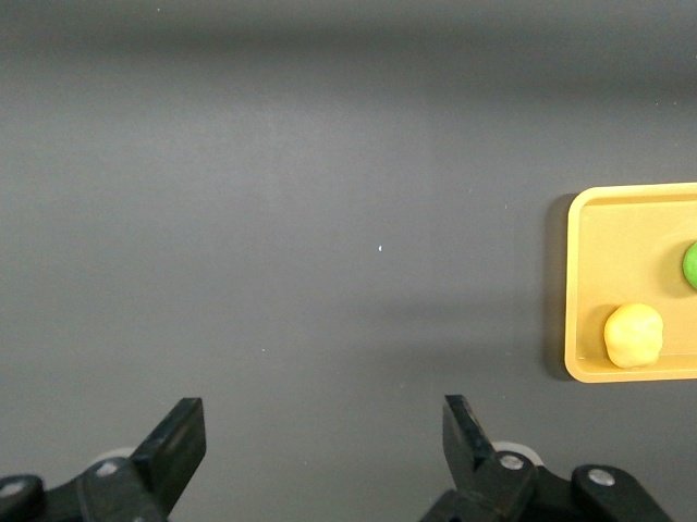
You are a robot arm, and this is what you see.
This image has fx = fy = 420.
Input: Please report the distance between the lens and the point at column 105, row 280.
(A) 58.6 cm
(B) 114.2 cm
Output: A
Input: How far is the point at column 304, row 221 from where the picture was taken?
(A) 57.2 cm
(B) 32.5 cm
Output: A
Input: Please tell me the depth of the point at column 384, row 328 as seen from the camera.
(A) 34.2 cm
(B) 59.1 cm
(C) 11.5 cm
(D) 19.8 cm
Output: B
Input: How far is the point at column 592, row 421 from the point at column 232, row 25?
(A) 73.8 cm
(B) 109.3 cm
Output: A
Input: What distance is the point at column 232, row 25 from the camera at?
(A) 53.9 cm
(B) 29.1 cm
Output: A
Input: Could you check if the point at column 592, row 421 is closer to the camera than 40 cm?
(A) Yes
(B) No
Output: B
Input: What's the depth to the point at column 269, row 182?
(A) 427.7 cm
(B) 217.9 cm
(C) 56.5 cm
(D) 111.0 cm
Output: C
